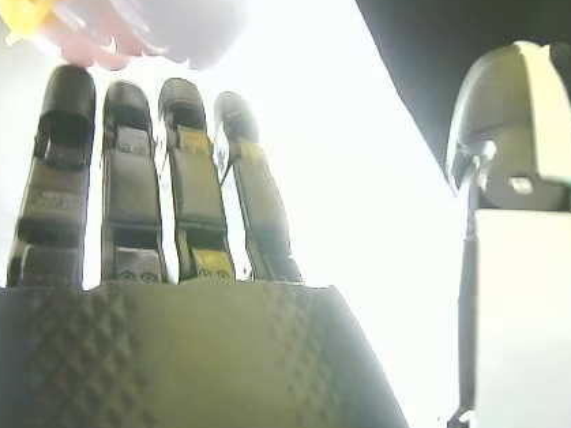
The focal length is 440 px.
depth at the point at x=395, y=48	41.5 cm
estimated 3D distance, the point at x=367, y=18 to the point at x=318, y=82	7.5 cm
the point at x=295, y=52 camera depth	37.9 cm
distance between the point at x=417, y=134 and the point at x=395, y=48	8.3 cm
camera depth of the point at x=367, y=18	40.1 cm
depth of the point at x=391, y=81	42.0 cm
